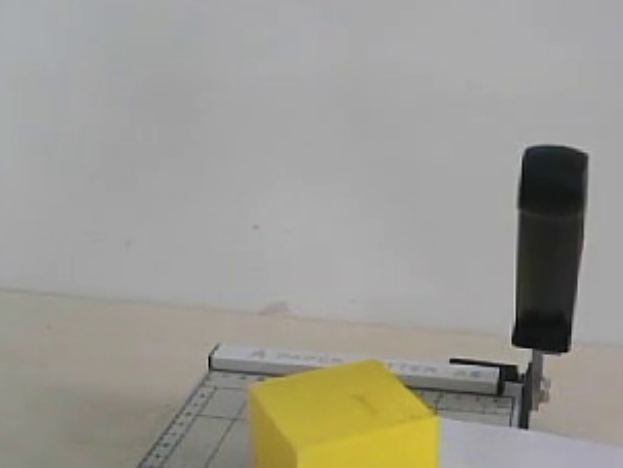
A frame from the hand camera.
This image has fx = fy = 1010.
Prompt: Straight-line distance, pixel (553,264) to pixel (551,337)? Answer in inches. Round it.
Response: 2 in

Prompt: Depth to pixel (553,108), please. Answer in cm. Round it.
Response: I'd estimate 64 cm.

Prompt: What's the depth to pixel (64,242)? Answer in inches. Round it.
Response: Roughly 31 in from the viewpoint.

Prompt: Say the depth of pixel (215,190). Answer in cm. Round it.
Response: Approximately 73 cm.

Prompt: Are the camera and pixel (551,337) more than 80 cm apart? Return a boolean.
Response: False

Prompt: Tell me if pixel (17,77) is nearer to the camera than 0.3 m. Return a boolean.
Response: False

